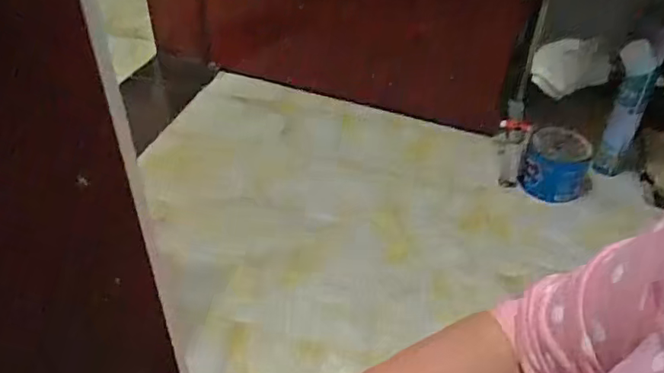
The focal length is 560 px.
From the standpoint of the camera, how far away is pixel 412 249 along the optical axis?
4.291 feet

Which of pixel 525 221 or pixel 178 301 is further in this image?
pixel 525 221

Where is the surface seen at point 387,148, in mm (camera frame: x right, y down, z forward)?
(158, -106, 1584)

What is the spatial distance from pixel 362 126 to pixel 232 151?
0.376m

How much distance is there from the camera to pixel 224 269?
3.820 feet

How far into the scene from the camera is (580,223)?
1.488 m

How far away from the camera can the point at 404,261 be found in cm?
125.4

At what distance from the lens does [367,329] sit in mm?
1084

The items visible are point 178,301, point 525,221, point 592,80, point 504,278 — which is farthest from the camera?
point 592,80

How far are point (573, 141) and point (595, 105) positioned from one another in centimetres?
17.1

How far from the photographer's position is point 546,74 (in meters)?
1.541

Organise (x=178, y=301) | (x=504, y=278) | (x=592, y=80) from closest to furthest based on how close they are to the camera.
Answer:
(x=178, y=301) < (x=504, y=278) < (x=592, y=80)

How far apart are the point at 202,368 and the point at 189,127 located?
0.684m

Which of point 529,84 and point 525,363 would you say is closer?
point 525,363

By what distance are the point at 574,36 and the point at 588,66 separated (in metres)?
0.099

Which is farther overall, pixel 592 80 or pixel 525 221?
pixel 592 80

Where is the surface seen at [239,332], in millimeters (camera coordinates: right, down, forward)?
(-179, 283, 1087)

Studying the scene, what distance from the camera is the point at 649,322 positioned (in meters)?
0.256

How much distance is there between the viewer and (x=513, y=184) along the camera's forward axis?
1.490 meters

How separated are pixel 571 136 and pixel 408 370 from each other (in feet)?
4.265

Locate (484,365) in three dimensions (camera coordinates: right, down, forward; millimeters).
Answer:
(97, 113, 356)

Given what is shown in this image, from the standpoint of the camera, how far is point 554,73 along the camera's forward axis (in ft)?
5.060

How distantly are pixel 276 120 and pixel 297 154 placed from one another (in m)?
0.112
